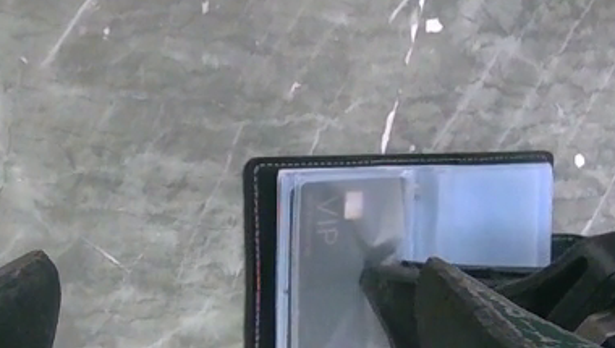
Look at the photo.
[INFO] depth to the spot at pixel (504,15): 33 cm
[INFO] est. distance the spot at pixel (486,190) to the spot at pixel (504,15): 8 cm
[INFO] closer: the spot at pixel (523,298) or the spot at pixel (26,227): the spot at pixel (523,298)
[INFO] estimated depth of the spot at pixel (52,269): 14 cm
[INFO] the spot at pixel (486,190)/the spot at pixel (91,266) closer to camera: the spot at pixel (91,266)
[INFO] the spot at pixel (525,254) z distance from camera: 34 cm
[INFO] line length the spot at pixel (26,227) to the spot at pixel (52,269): 10 cm
